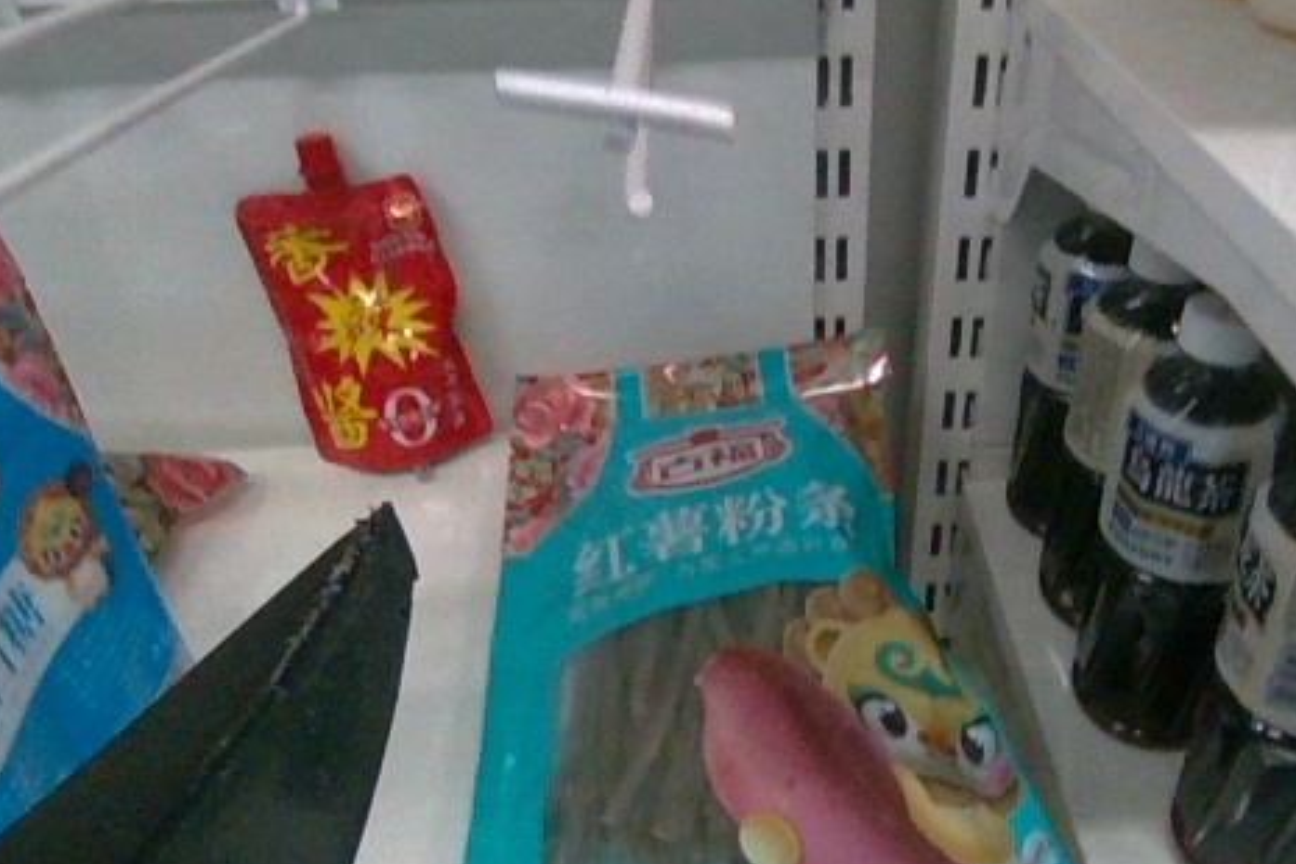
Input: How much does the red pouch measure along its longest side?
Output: Somewhere around 18.0 centimeters.
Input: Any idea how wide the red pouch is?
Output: Maybe 9.0 centimeters.
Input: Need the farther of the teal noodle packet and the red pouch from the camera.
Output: That's the red pouch.
